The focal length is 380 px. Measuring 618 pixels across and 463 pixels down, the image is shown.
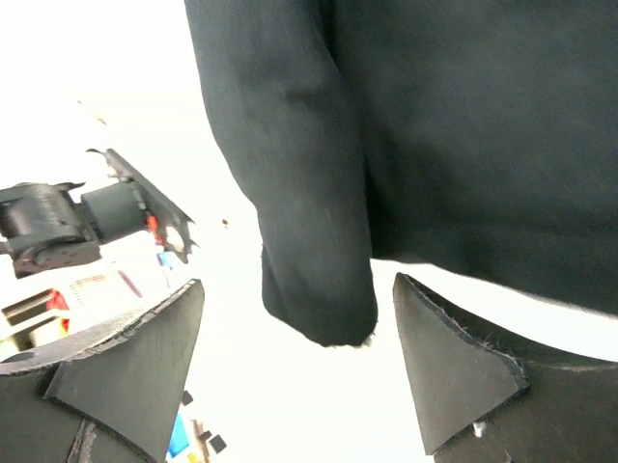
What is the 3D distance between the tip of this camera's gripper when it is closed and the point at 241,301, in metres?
0.239

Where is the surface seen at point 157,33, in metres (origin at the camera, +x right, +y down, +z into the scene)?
(-0.113, -0.149, 0.280)

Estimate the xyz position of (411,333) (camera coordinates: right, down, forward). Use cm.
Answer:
(3.3, 3.2, 12.4)

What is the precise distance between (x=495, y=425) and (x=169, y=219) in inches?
15.86

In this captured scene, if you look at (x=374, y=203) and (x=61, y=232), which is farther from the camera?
(x=61, y=232)

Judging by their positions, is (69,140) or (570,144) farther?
(69,140)

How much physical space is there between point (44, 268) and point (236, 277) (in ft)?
0.647

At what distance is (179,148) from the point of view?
338 mm

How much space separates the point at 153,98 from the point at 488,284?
316mm

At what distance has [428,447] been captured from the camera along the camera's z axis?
0.108 meters

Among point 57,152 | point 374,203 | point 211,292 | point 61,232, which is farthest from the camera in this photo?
point 57,152

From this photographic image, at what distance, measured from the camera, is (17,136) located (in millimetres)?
587

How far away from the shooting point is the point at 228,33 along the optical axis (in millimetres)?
139

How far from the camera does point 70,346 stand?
8.0 cm

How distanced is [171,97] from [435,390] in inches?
11.73

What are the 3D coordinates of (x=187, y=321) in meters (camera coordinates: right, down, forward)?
(-0.041, 0.029, 0.128)

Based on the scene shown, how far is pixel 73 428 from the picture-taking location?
69 mm

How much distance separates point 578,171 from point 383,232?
0.083m

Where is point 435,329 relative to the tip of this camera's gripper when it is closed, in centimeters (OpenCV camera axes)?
(3.8, 0.6, -4.8)

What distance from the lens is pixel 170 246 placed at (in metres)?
0.470

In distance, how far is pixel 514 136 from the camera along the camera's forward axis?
119mm

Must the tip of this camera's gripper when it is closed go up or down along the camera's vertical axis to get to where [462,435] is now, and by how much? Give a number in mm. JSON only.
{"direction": "down", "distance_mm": 25}

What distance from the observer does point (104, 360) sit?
0.257ft

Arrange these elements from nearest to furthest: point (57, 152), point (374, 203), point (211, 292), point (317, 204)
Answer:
point (317, 204) → point (374, 203) → point (211, 292) → point (57, 152)

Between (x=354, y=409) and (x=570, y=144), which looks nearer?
(x=570, y=144)

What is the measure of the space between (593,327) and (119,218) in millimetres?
420

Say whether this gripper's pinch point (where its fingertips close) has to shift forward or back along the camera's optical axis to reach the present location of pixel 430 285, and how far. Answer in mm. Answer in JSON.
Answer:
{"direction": "forward", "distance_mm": 29}
